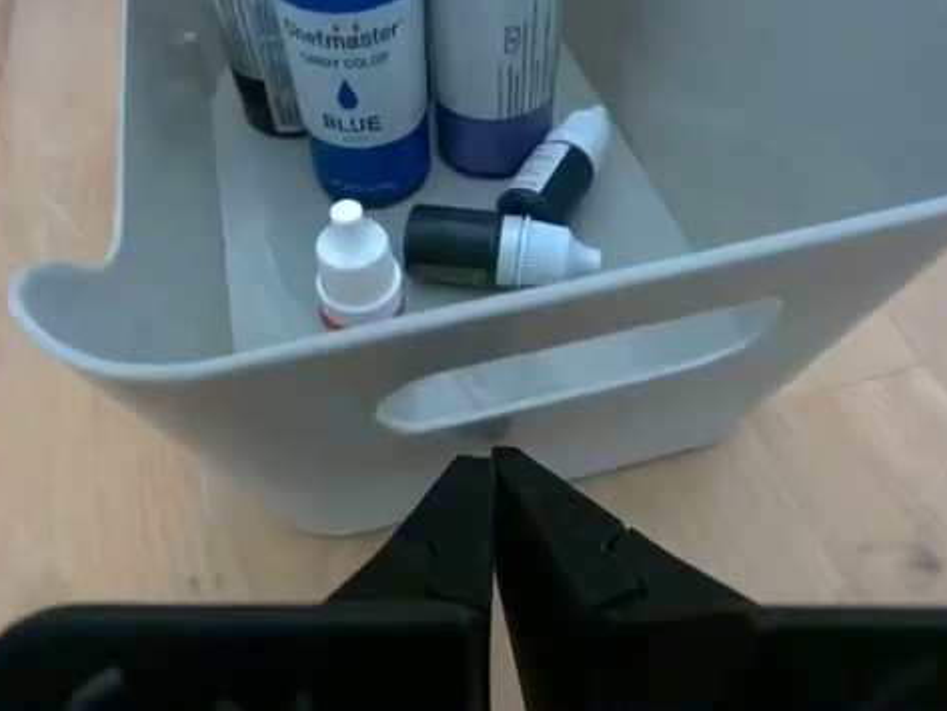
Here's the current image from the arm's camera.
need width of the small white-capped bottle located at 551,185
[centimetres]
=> 1.7 cm
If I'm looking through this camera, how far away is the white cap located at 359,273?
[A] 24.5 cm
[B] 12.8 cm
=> [B]
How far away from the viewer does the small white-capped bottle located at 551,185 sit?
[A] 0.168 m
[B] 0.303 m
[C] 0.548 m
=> [A]
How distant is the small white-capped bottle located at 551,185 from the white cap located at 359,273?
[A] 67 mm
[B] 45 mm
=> [A]
